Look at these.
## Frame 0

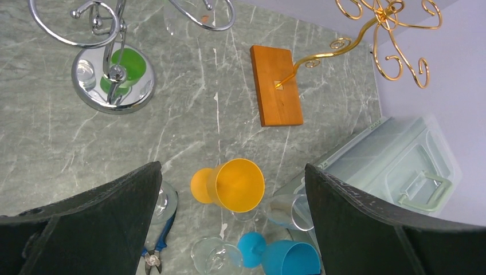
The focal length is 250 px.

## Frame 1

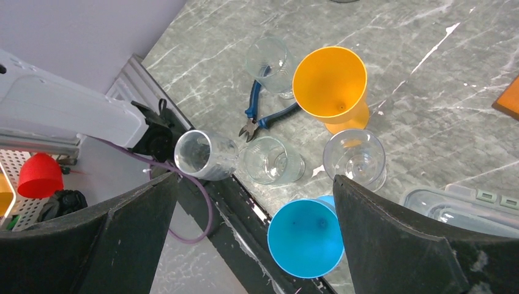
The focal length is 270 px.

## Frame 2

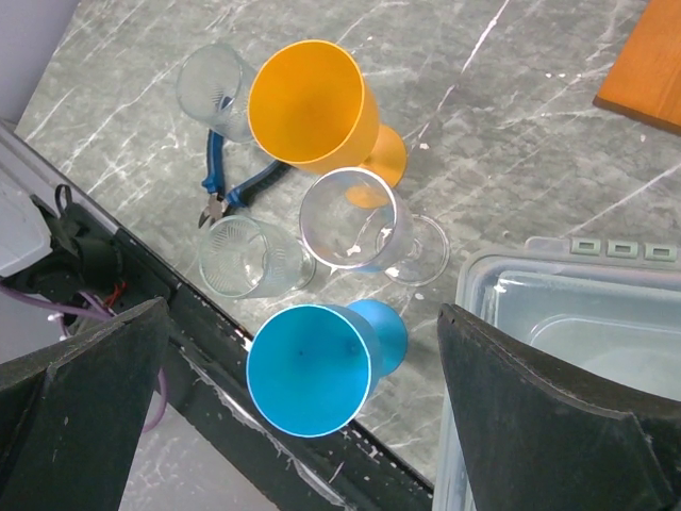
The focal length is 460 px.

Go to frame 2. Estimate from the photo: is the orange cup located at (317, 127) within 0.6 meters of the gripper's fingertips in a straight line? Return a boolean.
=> true
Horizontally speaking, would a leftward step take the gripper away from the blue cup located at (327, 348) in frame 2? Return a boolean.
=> true
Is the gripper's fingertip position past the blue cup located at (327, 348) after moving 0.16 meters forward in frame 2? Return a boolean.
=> true
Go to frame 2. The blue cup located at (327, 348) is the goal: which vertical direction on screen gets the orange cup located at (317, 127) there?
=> down
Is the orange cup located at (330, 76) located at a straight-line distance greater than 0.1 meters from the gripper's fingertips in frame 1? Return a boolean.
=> true
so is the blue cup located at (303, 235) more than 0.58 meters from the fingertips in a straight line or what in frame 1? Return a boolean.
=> false
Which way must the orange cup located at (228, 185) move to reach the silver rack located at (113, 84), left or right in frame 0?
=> left
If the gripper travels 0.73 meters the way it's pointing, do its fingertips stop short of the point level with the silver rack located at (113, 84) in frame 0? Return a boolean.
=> false
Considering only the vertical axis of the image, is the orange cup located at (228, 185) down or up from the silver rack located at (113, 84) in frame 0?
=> down
